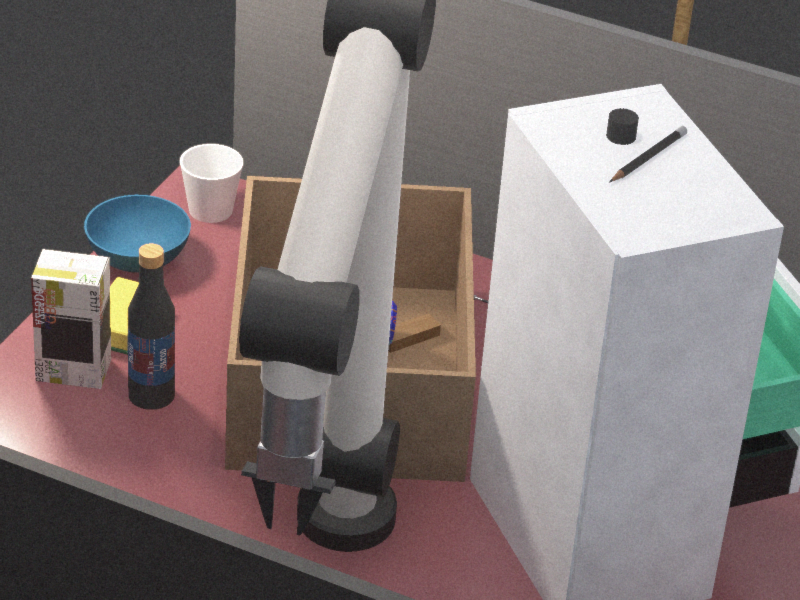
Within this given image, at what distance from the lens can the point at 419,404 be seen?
2893 millimetres

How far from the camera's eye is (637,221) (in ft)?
8.173

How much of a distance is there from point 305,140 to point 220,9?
5.453ft

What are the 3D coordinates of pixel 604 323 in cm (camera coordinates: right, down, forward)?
(21.5, 2.5, 249.9)

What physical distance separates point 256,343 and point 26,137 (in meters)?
2.528

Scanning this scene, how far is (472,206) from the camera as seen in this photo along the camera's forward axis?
3.537m

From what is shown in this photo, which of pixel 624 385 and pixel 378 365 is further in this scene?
pixel 378 365

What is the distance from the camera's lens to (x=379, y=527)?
284.7 cm

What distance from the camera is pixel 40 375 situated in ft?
10.060

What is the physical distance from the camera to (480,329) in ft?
10.553

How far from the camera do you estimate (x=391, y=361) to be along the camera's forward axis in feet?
10.320

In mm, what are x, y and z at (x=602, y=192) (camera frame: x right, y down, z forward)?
(216, -115, 2530)

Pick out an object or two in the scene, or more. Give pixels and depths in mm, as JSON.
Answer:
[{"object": "bowl", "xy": [136, 228], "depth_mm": 3329}, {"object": "block", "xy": [414, 332], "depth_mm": 3169}]

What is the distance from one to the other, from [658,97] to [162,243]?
0.899 meters

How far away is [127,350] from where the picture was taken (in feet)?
10.242

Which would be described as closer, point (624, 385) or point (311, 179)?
point (311, 179)

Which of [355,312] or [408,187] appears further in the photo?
[408,187]

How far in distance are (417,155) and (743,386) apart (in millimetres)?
1019
